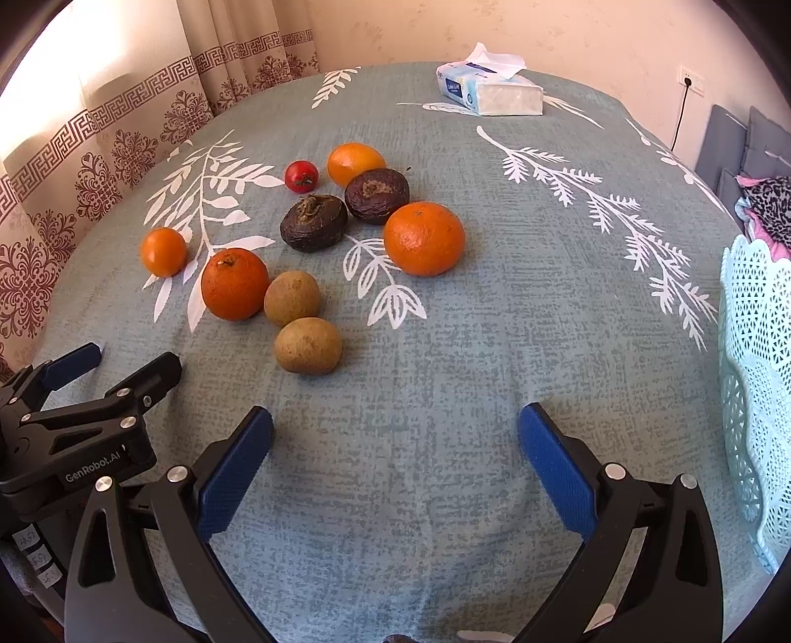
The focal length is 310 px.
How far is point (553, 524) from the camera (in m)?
0.081
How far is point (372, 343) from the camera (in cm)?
13.5
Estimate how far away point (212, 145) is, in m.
0.328
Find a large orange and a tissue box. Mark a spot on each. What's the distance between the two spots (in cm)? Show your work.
Large orange: at (424, 235), depth ~ 13.3 cm
Tissue box: at (473, 85), depth ~ 24.6 cm
Difference across the image ~ 23.1 cm
Depth difference = 24.6 - 13.3 = 11.3 cm
Distance = sqrt(difference across the image**2 + depth difference**2) = sqrt(23.1**2 + 11.3**2) = 25.7 cm
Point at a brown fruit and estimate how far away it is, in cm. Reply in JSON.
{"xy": [292, 298], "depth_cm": 13.0}
